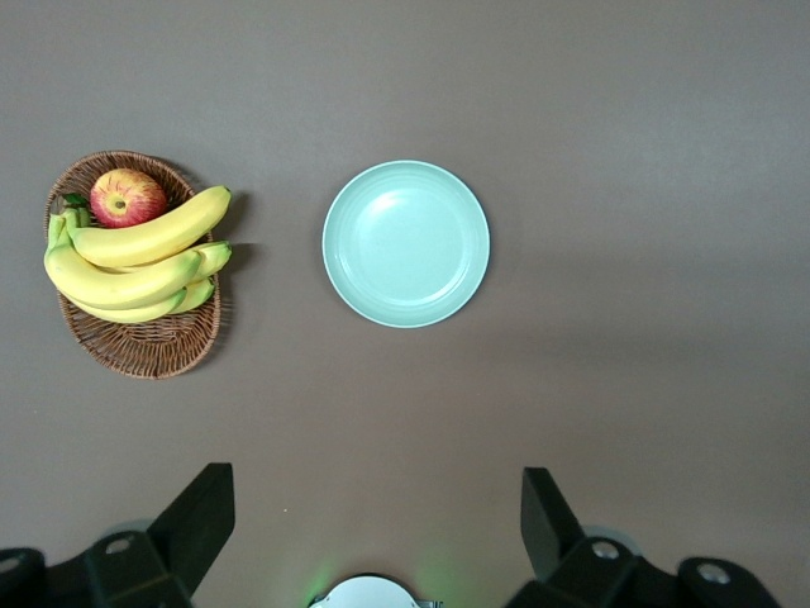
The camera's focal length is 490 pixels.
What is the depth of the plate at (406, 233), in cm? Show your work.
Real span ≈ 19.9 cm
Opposite edges: (406, 160), (406, 327)
Span in pixels = 327 − 160 = 167 px
Distance from the camera = focal length × real span / span in pixels = 490 × 19.9 / 167 = 58.4 cm
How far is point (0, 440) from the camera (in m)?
0.688
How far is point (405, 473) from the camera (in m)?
0.678
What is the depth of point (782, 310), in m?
0.609
